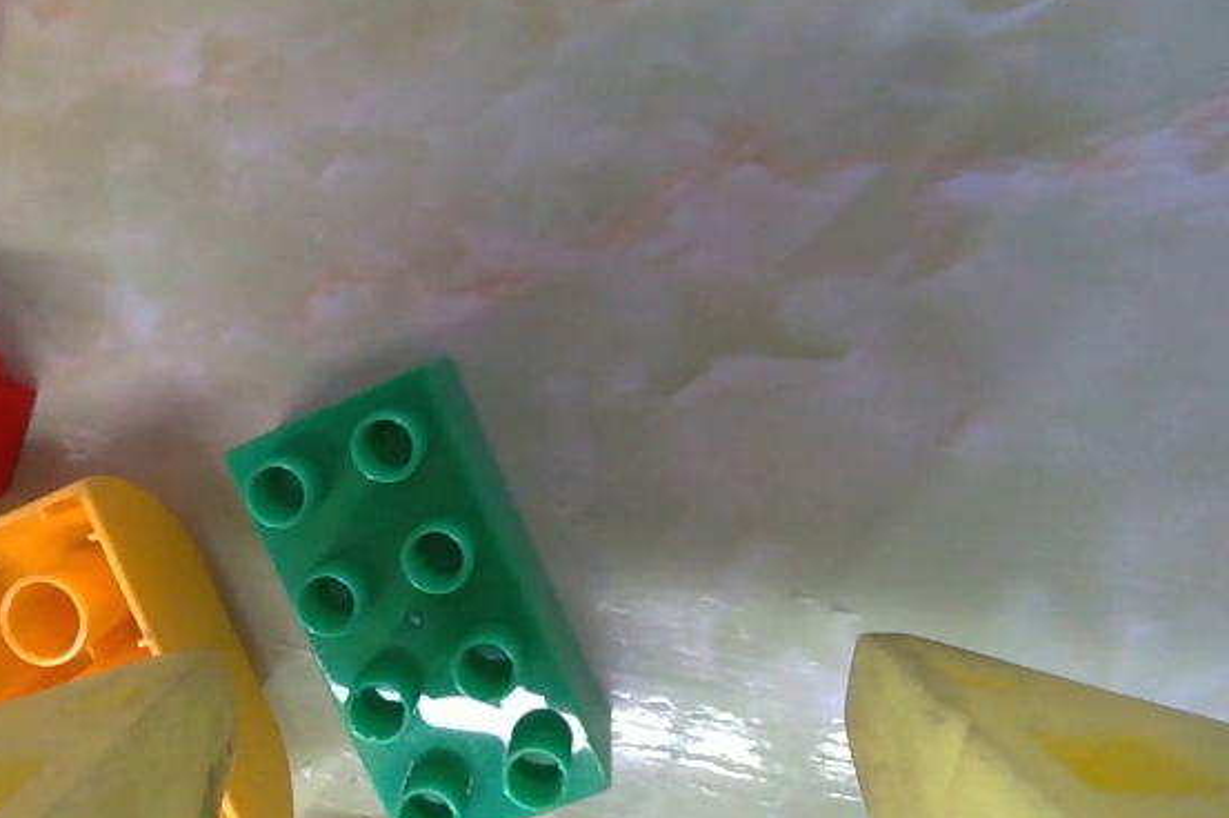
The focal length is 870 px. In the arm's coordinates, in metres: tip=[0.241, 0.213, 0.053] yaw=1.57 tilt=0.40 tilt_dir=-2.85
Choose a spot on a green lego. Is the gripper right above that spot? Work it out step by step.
Green lego: pixel (465, 690)
Where the gripper would land: (564, 593)
Error right in the picture: about -0.012 m
Error up in the picture: about -0.009 m
Picture right, in the arm's axes = (cos(yaw), sin(yaw)) = (cos(1.57), sin(1.57)) = (0.001, 1.000)
Picture up, in the arm's axes = (-sin(yaw), cos(yaw)) = (-1.000, 0.001)
Move = error right * picture right + error up * picture up = -0.012 * (0.001, 1.000) + (-0.009) * (-1.000, 0.001) = (0.009, -0.012) m
Target = tip + move = (0.241, 0.213) + (0.009, -0.012) = (0.250, 0.201) m
Distance to move = sqrt(0.009^2 + (-0.012)^2) = 0.015 m
Lined up (within 0.02 m)? 0.015 < 0.02, so yes
